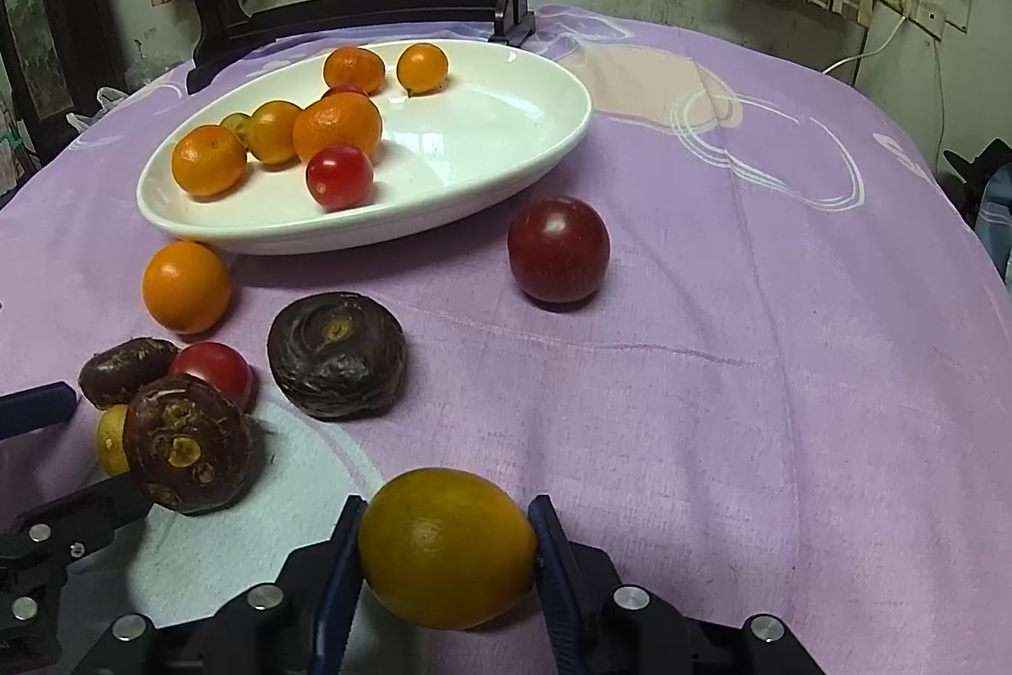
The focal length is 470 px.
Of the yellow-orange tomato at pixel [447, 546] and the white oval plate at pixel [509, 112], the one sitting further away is the white oval plate.
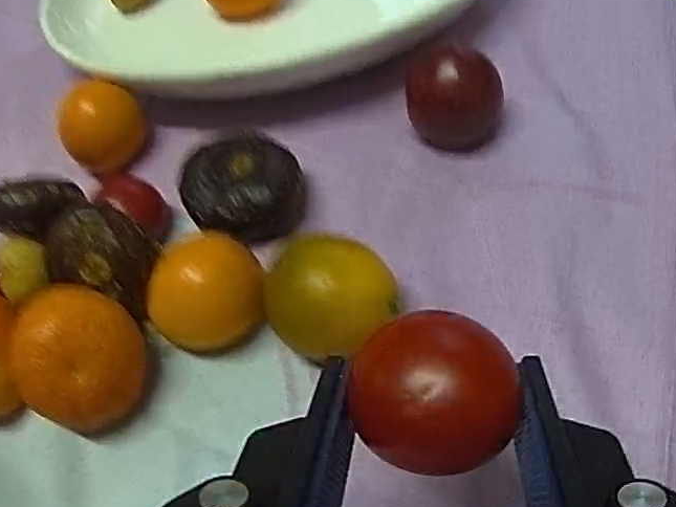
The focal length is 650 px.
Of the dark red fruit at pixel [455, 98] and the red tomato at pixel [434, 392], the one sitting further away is the dark red fruit.
